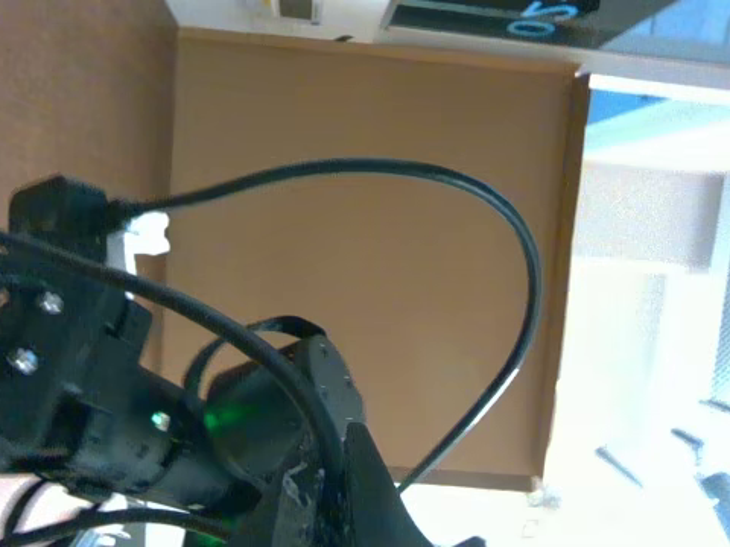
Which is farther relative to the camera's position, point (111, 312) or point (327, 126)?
point (327, 126)

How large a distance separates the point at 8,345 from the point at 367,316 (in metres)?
0.831

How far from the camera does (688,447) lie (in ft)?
7.310

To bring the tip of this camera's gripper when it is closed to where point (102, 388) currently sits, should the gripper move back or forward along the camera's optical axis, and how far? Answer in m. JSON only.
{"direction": "forward", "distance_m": 0.081}

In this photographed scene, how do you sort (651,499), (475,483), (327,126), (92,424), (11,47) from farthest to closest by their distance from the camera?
(651,499) → (475,483) → (327,126) → (11,47) → (92,424)

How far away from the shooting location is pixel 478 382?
0.995 metres

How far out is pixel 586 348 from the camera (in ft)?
7.314

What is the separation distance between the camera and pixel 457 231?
96.9 cm

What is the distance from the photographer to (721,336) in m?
2.046

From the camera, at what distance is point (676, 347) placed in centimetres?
221.5

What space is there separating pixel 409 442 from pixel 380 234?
1.383 ft

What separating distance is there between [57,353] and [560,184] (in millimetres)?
973

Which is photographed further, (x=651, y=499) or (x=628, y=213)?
(x=651, y=499)

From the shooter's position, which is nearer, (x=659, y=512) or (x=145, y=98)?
(x=145, y=98)

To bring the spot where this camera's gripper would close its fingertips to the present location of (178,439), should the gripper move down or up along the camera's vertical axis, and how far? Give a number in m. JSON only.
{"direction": "down", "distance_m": 0.043}

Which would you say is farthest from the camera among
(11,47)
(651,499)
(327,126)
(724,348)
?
(651,499)

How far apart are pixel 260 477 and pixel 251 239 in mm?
746

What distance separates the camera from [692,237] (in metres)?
2.104

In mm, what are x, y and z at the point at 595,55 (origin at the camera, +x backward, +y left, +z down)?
(-980, -450, -427)

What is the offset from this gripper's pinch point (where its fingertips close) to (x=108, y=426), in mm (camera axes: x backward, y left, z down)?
(-88, 93, 24)

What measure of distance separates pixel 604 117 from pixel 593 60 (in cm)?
78.6

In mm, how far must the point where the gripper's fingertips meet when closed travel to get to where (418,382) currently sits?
916

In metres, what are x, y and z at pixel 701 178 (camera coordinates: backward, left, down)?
(-2.080, -1.389, -0.393)

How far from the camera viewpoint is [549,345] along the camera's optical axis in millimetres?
994

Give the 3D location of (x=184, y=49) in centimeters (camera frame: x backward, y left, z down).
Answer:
(-91.0, 33.9, -42.1)

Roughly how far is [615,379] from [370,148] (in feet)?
6.209

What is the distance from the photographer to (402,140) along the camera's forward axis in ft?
3.113
